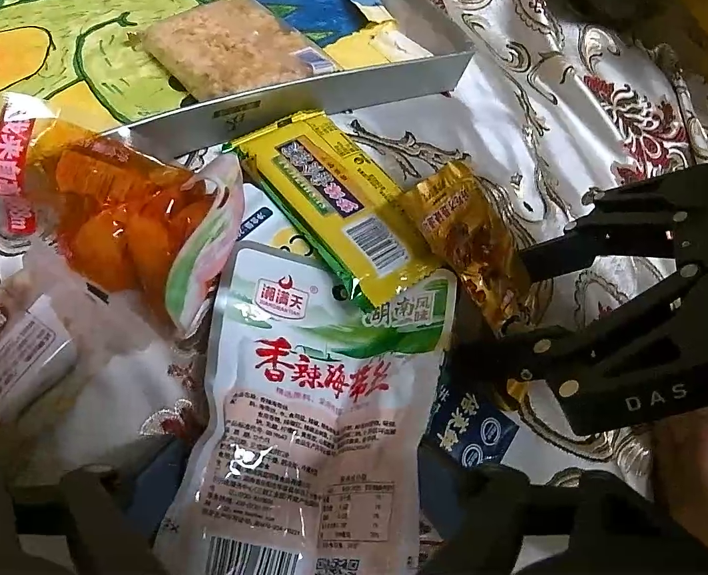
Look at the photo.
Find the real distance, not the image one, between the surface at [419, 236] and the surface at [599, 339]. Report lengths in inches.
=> 3.5 inches
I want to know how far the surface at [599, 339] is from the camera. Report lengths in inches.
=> 6.0 inches
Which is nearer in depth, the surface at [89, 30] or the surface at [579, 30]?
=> The surface at [89, 30]
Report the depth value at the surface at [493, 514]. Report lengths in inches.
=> 3.0 inches
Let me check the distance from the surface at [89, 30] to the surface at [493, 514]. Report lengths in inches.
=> 13.0 inches
